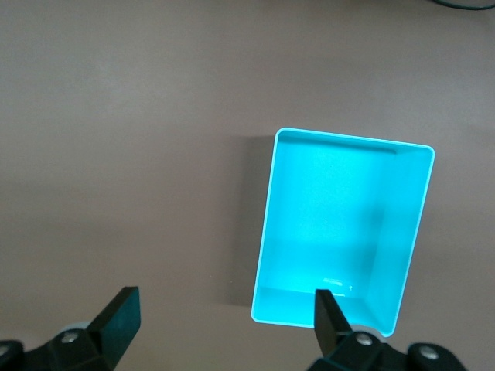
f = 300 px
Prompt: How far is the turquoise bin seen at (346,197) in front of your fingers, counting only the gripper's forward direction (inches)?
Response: 15.6 inches

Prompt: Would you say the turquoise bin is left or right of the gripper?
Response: right

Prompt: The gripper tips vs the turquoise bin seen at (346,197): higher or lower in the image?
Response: lower

